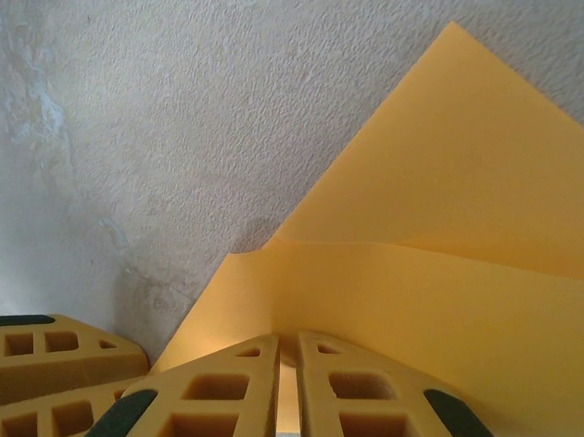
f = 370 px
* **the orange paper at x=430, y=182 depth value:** 2.5 inches.
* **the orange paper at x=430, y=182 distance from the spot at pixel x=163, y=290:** 3.5 inches.
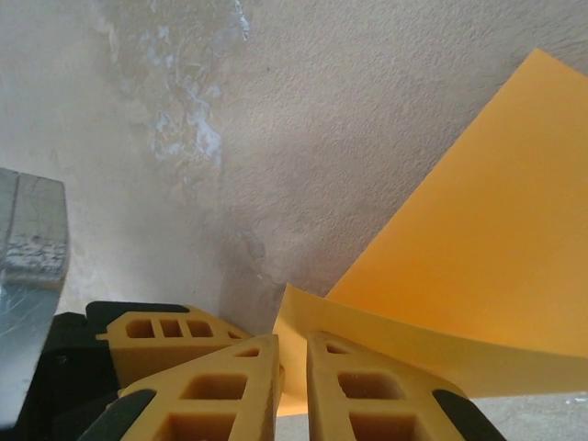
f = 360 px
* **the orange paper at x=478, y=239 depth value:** 3.5 inches.
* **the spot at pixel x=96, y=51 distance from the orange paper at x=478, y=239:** 6.7 inches.
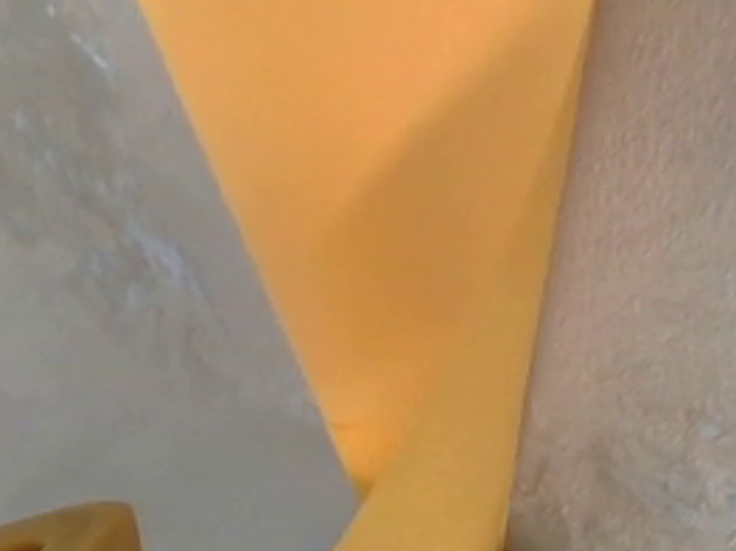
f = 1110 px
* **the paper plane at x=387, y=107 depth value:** 6.0 inches.
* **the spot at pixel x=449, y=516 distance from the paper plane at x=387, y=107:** 2.6 inches.
